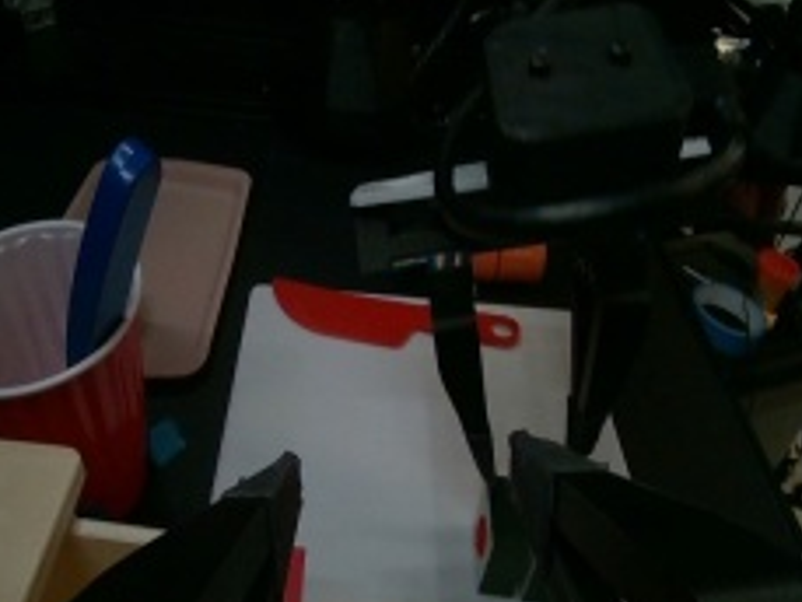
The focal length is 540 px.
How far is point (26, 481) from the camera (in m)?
0.192
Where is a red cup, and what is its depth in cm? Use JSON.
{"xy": [22, 348], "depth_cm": 29.0}
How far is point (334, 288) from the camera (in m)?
0.437
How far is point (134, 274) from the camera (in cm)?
25.4
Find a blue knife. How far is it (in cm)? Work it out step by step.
Location: (110, 225)
Opposite edges: (82, 246), (136, 261)
Span in the image = √((136 - 82)² + (261 - 246)²) = 56 px
True span ≈ 2.2 cm
Distance from the camera = focal length · true span / span in the image = 540 · 2.2 / 56 = 21.2 cm
